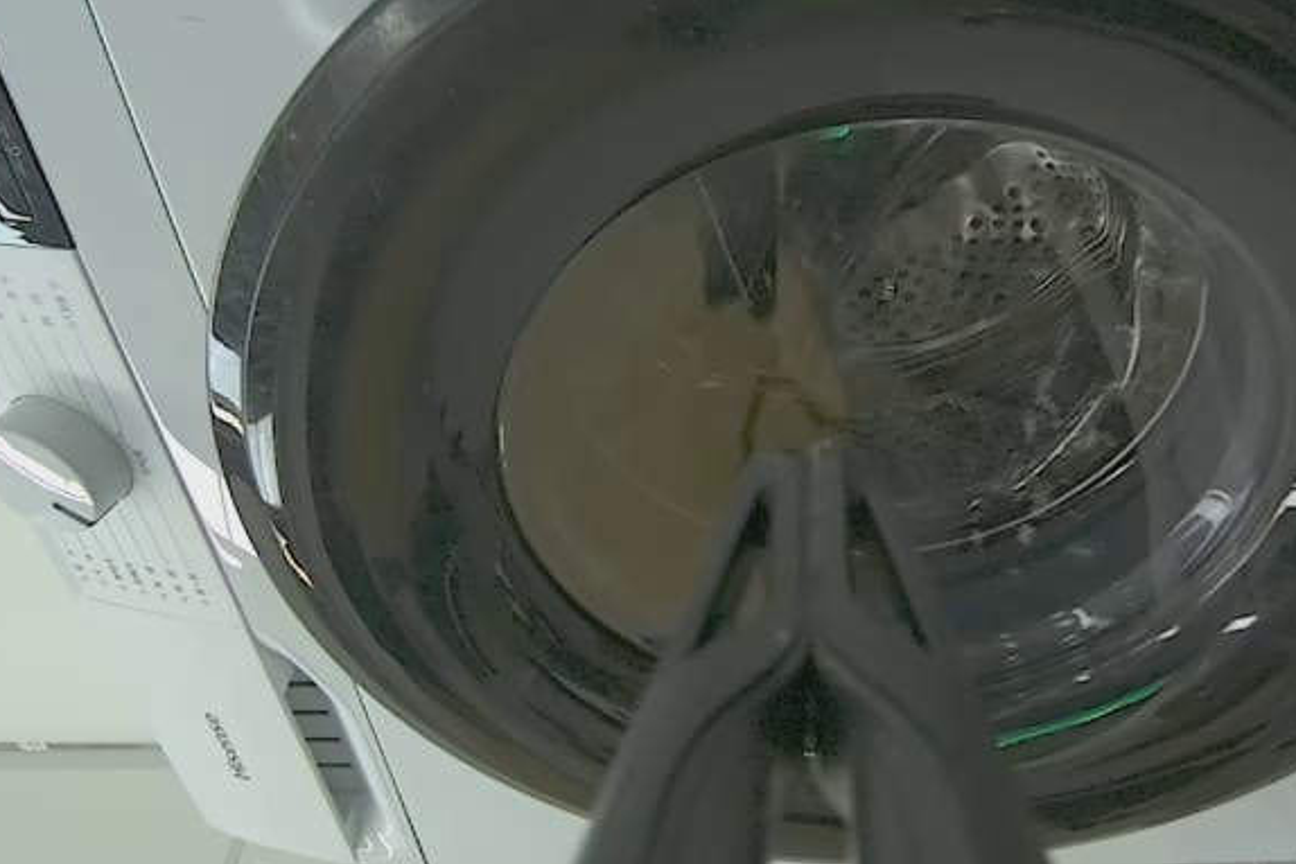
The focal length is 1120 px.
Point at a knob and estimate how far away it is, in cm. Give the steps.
Location: (53, 461)
Edge pixels: (2, 413), (104, 515)
Size in the image = √((104 − 2)² + (515 − 413)²) = 144 px
True size ≈ 5.8 cm
Depth = focal length × true size ÷ size in the image = 1120 × 5.8 ÷ 144 = 45.1 cm
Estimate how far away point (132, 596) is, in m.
0.52
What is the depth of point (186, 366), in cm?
43.3
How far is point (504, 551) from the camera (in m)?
0.45
